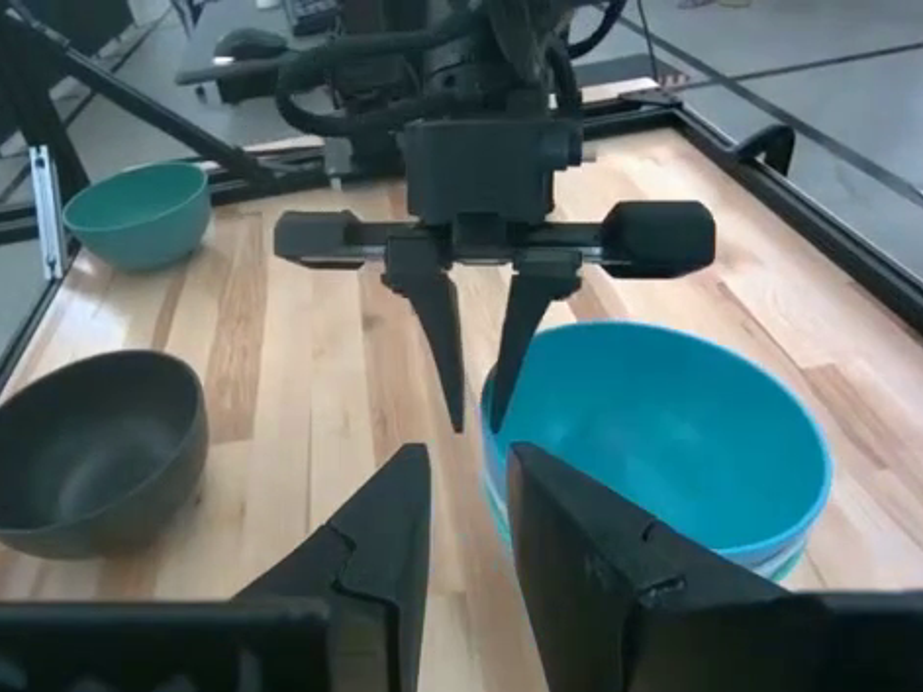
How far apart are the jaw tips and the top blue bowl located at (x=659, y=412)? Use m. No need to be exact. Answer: Approx. 0.27 metres
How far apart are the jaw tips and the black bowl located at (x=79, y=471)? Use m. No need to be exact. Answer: Approx. 0.41 metres
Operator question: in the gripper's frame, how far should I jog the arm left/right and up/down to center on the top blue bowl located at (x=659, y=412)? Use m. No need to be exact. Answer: 0.13 metres right / 0.10 metres down
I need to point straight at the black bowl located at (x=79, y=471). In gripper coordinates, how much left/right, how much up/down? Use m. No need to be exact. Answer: 0.24 metres left / 0.17 metres down
